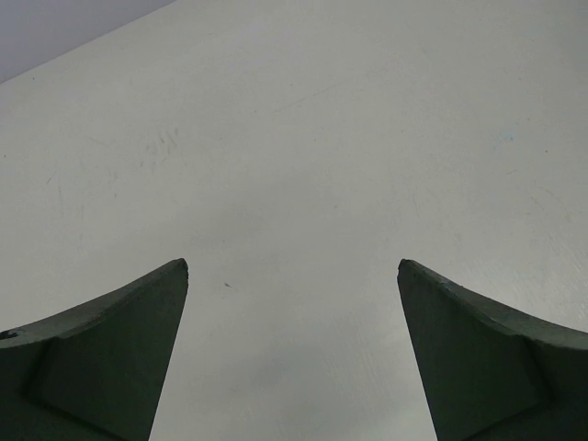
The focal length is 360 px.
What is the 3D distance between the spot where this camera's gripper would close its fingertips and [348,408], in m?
0.210

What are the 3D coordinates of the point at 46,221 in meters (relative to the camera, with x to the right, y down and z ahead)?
(-0.305, -0.005, 0.436)

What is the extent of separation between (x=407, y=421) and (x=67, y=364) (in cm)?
29.0

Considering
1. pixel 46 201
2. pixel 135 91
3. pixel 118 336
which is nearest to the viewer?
pixel 118 336

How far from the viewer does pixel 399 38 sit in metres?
0.415

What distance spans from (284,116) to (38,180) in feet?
1.084

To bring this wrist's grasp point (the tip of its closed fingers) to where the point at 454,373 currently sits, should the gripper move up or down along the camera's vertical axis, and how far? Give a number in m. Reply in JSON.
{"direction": "down", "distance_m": 0.023}

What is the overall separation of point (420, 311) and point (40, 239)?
18.28 inches

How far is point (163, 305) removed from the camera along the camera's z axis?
12.2cm

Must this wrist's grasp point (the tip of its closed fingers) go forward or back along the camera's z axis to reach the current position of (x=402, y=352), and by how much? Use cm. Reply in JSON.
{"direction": "forward", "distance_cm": 15.9}

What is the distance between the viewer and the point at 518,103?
0.359m

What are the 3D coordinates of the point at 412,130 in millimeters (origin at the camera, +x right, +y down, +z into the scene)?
(122, -100, 374)

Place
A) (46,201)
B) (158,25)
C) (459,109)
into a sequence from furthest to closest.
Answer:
(158,25) > (46,201) > (459,109)

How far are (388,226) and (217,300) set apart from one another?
0.183m

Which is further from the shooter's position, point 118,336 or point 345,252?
point 345,252

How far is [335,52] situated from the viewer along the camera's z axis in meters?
0.427

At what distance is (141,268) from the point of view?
38.8 centimetres

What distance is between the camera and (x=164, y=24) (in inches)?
19.91

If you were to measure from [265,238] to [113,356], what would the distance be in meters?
0.281

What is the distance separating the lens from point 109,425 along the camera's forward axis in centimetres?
8.8

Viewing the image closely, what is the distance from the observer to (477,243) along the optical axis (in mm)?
325

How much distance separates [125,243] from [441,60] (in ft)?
1.330

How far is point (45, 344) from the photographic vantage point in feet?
0.217

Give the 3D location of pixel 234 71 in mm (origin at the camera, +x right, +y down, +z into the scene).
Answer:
(-77, -195, 451)

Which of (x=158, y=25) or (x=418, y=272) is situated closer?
(x=418, y=272)

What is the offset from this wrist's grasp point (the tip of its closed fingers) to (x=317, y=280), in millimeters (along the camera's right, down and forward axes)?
(22, 35, 195)

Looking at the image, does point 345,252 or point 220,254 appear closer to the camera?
point 345,252
